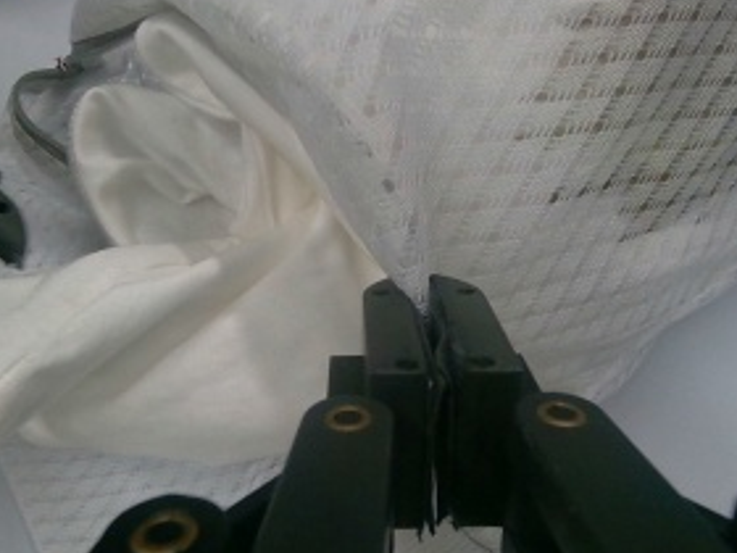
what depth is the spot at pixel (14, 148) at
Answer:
240 millimeters.
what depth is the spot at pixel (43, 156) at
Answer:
236 millimeters.
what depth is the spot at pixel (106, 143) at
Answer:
153 millimeters.
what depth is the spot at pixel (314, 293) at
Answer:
124 millimeters.
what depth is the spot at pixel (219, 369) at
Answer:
121 millimeters.
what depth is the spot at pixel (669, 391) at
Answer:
172 millimeters.
